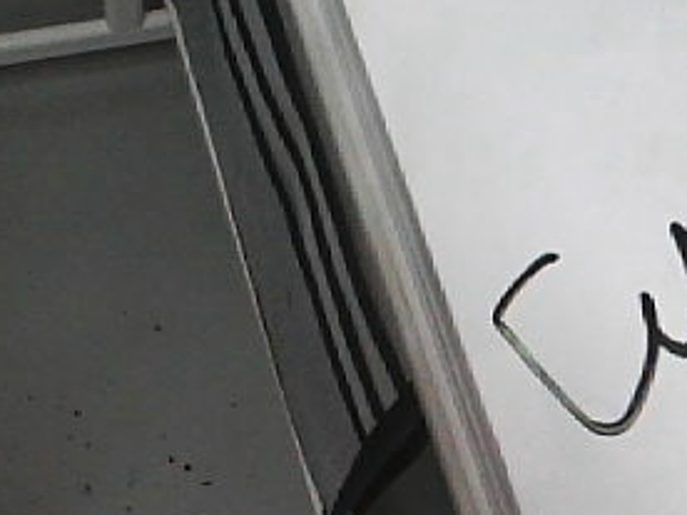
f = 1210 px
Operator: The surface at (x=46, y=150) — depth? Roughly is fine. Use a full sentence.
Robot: The estimated depth of the surface at (x=46, y=150) from the camera is 131 centimetres.
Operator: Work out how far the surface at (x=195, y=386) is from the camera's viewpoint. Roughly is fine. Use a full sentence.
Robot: Looking through the camera, the surface at (x=195, y=386) is about 121 centimetres away.
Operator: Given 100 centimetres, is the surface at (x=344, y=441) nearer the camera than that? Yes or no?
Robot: yes
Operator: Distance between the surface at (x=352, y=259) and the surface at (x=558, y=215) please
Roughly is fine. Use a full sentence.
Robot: The actual distance between the surface at (x=352, y=259) and the surface at (x=558, y=215) is close to 20 centimetres.
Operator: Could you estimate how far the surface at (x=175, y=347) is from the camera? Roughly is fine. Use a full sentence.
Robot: In camera coordinates, the surface at (x=175, y=347) has a depth of 122 centimetres.
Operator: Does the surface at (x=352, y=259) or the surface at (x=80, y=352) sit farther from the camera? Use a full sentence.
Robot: Between the surface at (x=352, y=259) and the surface at (x=80, y=352), the more distant from the lens is the surface at (x=80, y=352).
